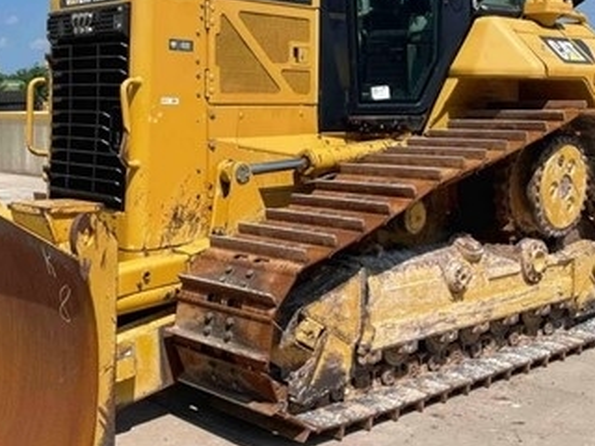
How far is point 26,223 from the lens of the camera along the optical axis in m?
3.48

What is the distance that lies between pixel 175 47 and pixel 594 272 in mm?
3678

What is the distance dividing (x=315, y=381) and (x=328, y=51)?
6.85ft

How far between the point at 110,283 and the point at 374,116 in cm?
285

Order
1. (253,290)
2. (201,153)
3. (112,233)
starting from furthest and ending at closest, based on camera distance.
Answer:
(201,153) → (253,290) → (112,233)

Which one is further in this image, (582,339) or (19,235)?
(582,339)

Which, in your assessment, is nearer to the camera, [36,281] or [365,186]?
[36,281]

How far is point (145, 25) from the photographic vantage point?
4900mm

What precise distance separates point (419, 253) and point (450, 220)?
0.79m

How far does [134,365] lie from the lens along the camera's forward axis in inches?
180

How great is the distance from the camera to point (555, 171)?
637 cm

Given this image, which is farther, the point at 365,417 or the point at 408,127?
the point at 408,127

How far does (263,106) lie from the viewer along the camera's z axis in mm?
5508

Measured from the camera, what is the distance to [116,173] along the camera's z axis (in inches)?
198

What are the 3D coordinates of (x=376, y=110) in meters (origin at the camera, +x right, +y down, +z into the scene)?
(0.49, -0.71, 5.94)

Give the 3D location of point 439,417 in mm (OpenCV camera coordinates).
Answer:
(775, 1068, 5230)

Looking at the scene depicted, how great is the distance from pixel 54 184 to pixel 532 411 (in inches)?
121

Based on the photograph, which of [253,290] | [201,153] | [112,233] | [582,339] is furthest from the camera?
[582,339]

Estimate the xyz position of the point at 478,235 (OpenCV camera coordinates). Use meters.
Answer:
(1.24, 0.08, 6.57)

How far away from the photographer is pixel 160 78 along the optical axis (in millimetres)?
4970

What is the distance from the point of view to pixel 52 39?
548cm

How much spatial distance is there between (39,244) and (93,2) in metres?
2.17

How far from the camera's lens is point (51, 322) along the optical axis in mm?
3686
